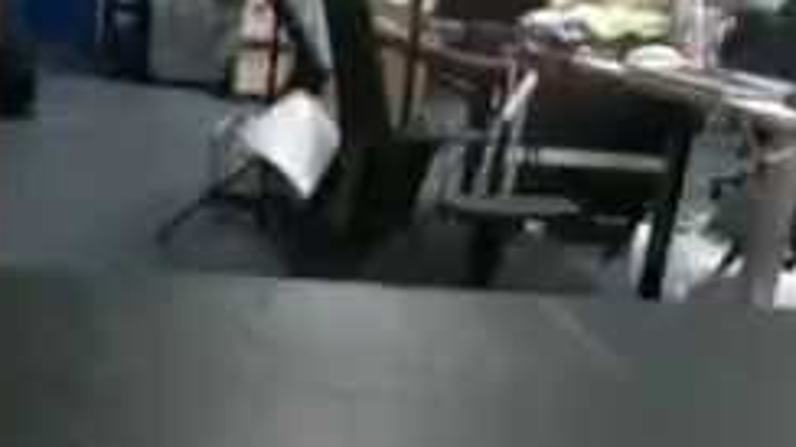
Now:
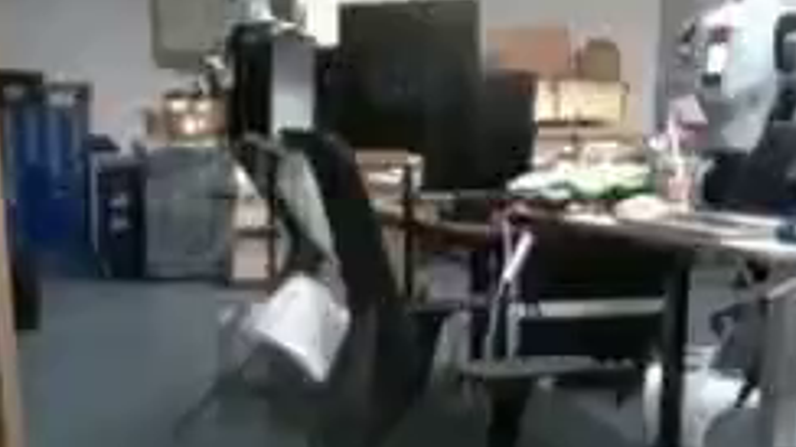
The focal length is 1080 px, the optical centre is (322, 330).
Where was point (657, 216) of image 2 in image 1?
[667, 68]
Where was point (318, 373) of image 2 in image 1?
[304, 191]
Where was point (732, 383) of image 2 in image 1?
[718, 249]
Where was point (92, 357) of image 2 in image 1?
[82, 153]
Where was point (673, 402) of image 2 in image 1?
[659, 260]
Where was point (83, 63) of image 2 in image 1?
out of view
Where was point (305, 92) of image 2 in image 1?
out of view
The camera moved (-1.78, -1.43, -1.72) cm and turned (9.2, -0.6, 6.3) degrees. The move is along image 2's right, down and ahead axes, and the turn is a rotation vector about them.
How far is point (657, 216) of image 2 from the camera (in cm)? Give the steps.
Match in image 1: (667, 68)
Lens distortion: small
With the camera's turn undone = (667, 68) rotated by (-9.2, 0.6, -6.3) degrees = (649, 210)
Parallax in x = 649 - 657 = -8 px, too small to triangulate
Depth ≈ 211.8 cm
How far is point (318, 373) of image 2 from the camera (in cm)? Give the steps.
Match in image 1: (304, 191)
Lens distortion: small
With the camera's turn undone = (304, 191) rotated by (-9.2, 0.6, -6.3) degrees = (310, 367)
Parallax in x = 310 - 318 = -8 px, too small to triangulate
Depth ≈ 353.2 cm
